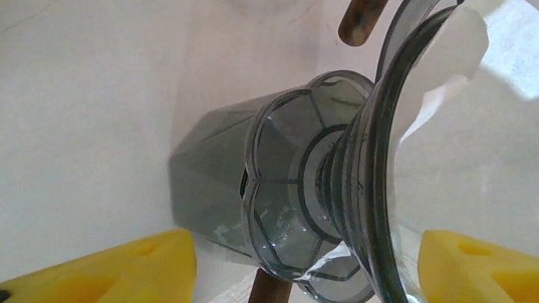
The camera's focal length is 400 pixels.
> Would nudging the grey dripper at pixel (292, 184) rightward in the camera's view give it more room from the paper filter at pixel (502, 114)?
No
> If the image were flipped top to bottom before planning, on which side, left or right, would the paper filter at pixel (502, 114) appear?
Right
